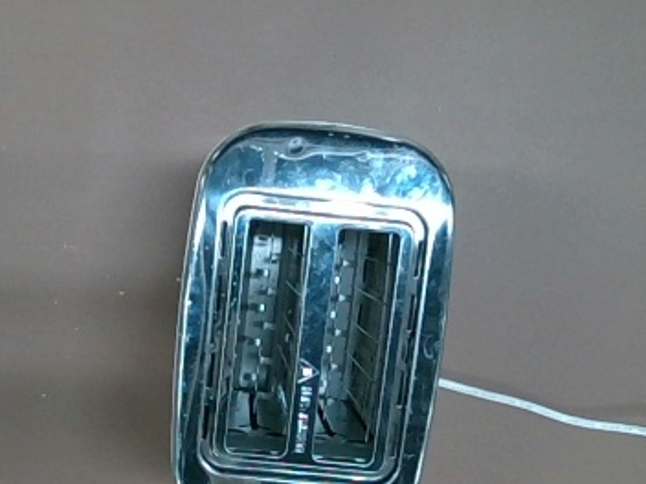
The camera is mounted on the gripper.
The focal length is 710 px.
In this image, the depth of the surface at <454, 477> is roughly 60.8 cm.
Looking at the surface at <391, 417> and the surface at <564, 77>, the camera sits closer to the surface at <391, 417>.
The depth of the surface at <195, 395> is 40.5 cm.
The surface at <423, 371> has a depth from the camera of 42.5 cm.
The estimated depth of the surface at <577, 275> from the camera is 61.5 cm.
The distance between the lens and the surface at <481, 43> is 59.9 cm.
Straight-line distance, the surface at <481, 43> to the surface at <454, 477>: 36.0 cm.
